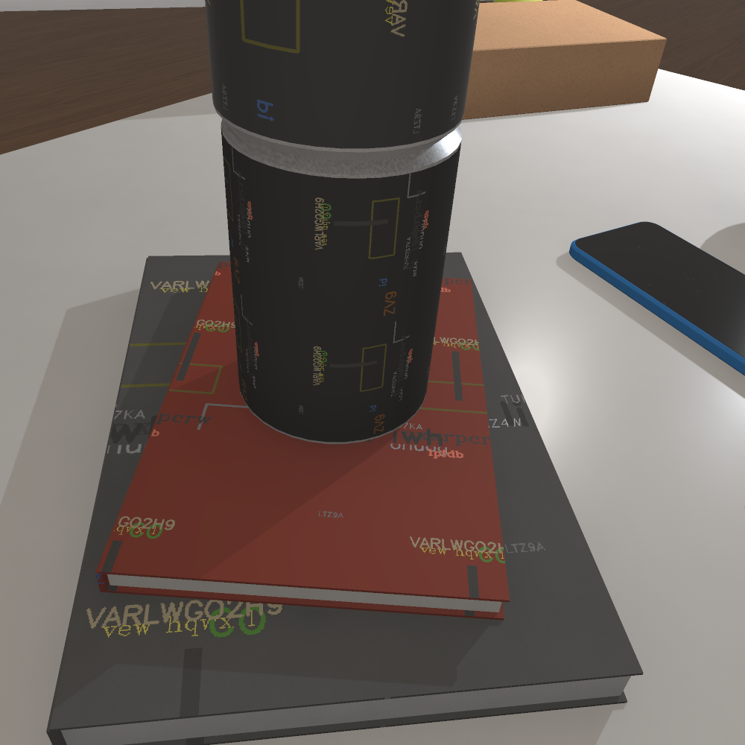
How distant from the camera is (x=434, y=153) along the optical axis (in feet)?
0.689

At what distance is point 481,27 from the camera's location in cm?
63.7

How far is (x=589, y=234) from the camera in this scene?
47.0cm

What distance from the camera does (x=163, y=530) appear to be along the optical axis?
0.234 meters

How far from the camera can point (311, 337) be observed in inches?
9.21

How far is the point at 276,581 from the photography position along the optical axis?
22.2 centimetres

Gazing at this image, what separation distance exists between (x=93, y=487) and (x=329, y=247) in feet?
0.469

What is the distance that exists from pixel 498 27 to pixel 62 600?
584 mm

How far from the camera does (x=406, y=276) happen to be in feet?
0.746

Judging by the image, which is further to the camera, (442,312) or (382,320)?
(442,312)

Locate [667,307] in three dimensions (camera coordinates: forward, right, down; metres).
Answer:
(0.393, 0.157, -0.035)

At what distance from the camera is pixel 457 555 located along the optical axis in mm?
233

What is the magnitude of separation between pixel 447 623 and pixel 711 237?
14.12 inches

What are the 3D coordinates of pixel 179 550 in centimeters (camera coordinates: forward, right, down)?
(22.9, -6.0, 5.5)

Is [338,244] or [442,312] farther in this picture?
[442,312]

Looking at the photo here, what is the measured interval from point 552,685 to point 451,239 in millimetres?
293

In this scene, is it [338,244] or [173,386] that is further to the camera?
[173,386]

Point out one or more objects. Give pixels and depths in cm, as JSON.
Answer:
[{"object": "box", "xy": [557, 59], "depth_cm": 61.5}, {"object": "book", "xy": [312, 500], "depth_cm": 24.8}]
